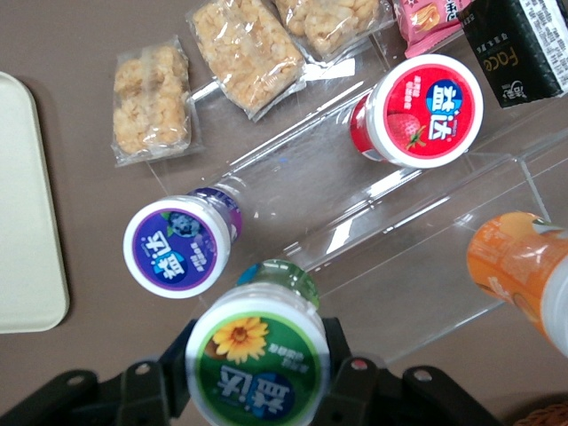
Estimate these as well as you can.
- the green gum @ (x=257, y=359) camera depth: 12 cm
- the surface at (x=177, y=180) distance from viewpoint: 35 cm
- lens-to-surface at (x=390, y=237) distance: 35 cm
